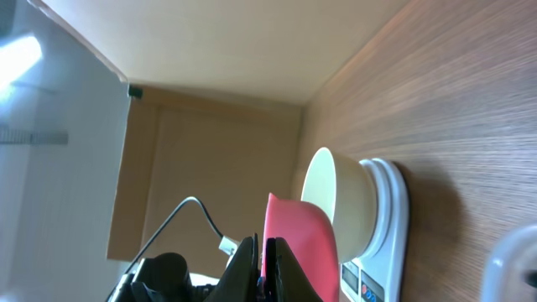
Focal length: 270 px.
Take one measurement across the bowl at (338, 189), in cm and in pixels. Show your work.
Actual span ≈ 15.2 cm
Opposite edges: (315, 154), (368, 242)
Apparent span = √((368 − 315)² + (242 − 154)²) = 103 px
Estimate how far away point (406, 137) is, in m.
0.367
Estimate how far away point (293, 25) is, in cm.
56.0
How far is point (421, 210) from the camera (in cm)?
31.3
